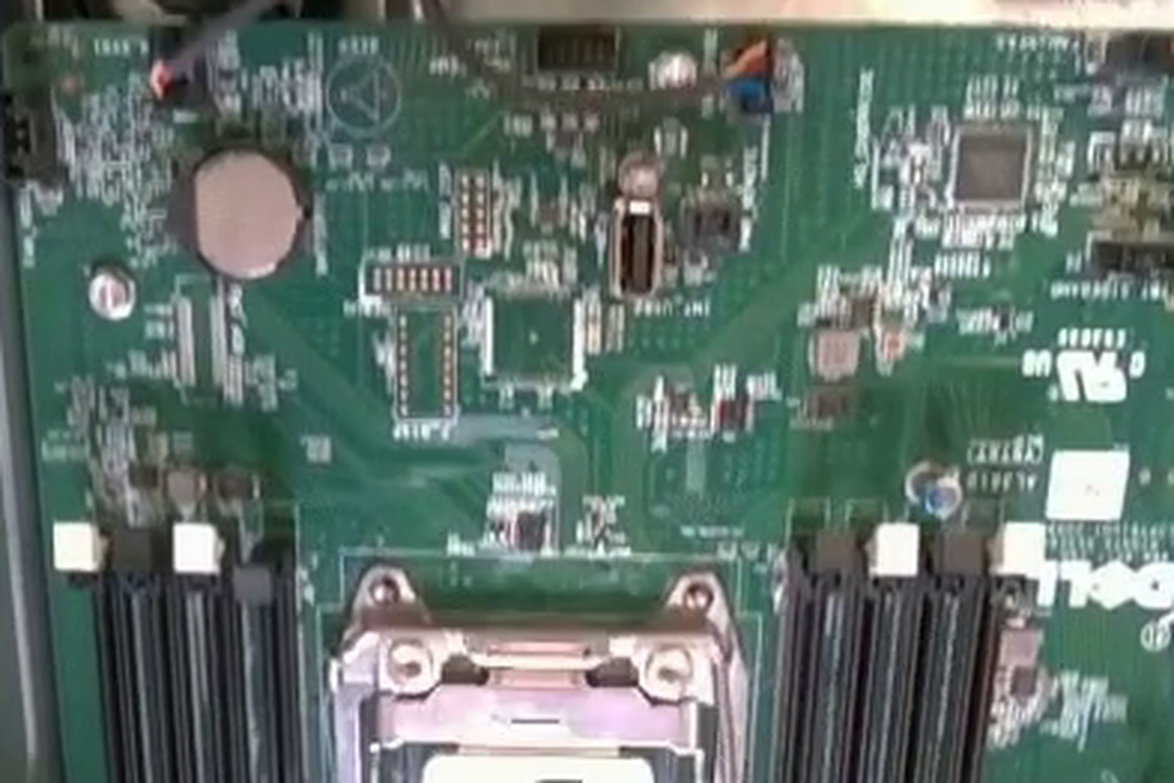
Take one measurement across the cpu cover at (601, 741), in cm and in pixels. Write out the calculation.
Real size: about 7.4 cm
Endpoints: (339, 741), (745, 741)
Size in pixels = 745 - 339 = 406 px
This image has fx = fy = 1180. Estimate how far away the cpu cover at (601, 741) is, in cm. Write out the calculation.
Distance = focal length * real size / size in pixels = 1180 * 7.4 / 406 = 21.5 cm
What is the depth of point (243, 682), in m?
0.216
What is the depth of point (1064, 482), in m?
0.201
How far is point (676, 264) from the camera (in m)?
0.195
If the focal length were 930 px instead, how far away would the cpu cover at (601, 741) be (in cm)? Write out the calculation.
Distance = focal length * real size / size in pixels = 930 * 7.4 / 406 = 17.0 cm
